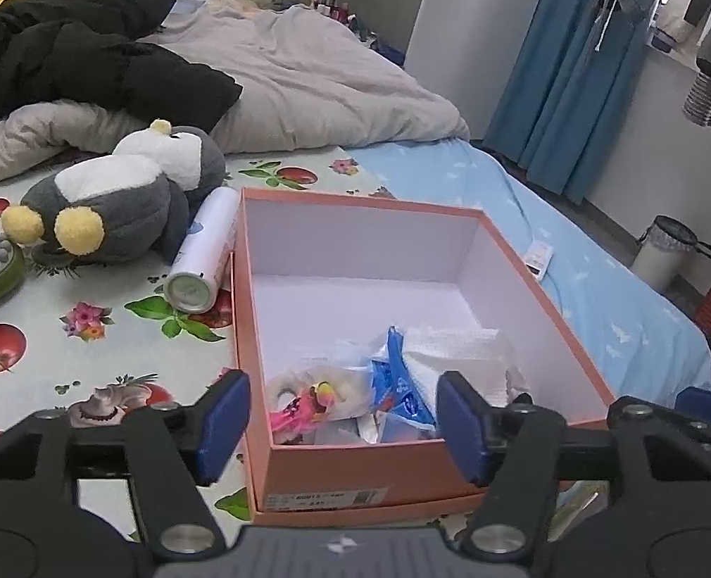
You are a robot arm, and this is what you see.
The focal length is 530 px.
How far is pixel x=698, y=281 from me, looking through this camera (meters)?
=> 2.01
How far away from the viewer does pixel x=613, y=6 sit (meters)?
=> 1.68
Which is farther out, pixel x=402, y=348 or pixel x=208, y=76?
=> pixel x=208, y=76
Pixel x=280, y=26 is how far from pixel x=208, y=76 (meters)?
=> 0.66
